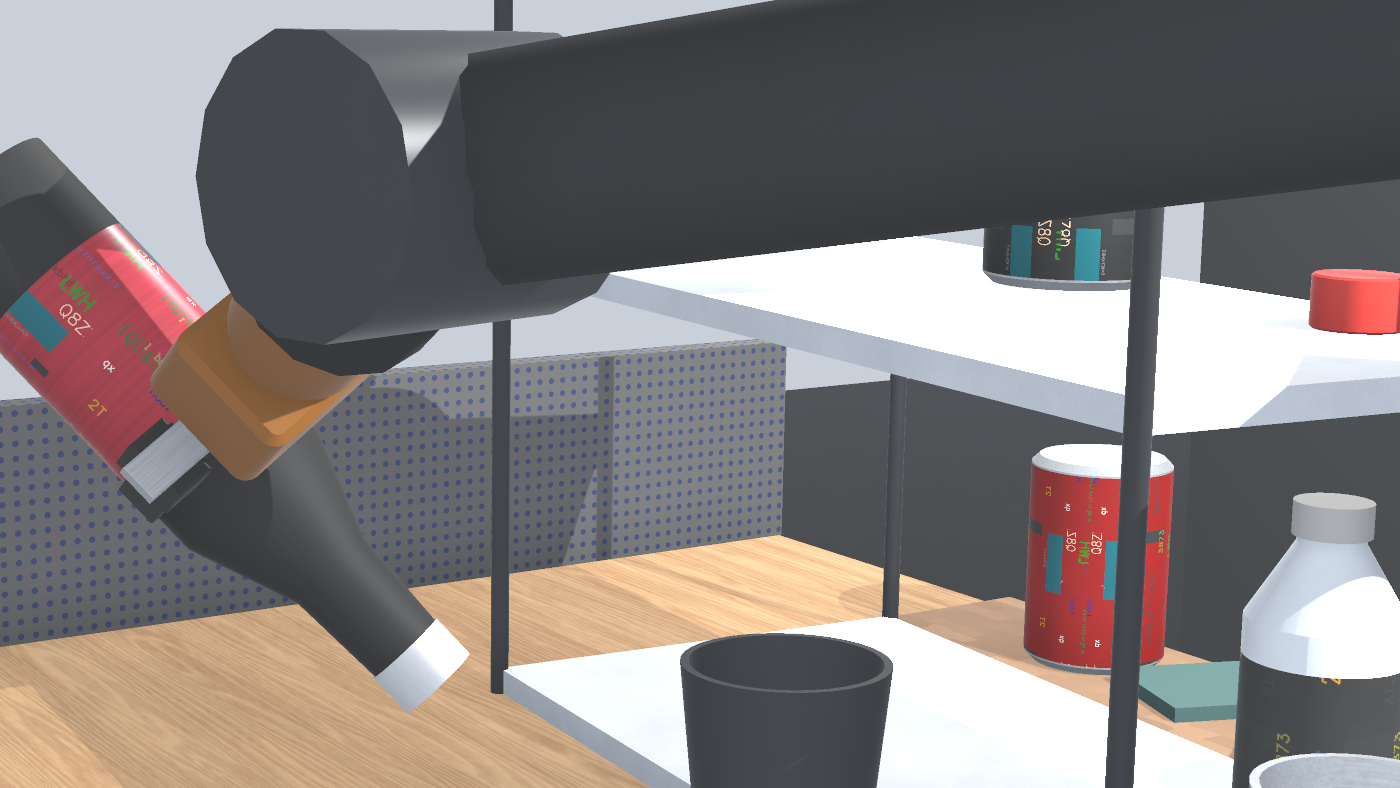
As for the point at [1172, 579] and the point at [198, 448], the farther away is the point at [1172, 579].
From the lens, the cylinder at [1355, 301] is about 34 inches away.
Along the camera's viewing axis, the bottle at [97, 377] is 30 inches out.
The can at [1088, 557] lies at roughly 46 inches from the camera.
The z-distance from the camera to the point at [1319, 541] is 33 inches.
Looking through the camera, the point at [494, 681] is about 45 inches away.
From the can at [1088, 557] to the point at [1319, 541] it is 13 inches.
The photo places the point at [1243, 511] at a depth of 97 inches.
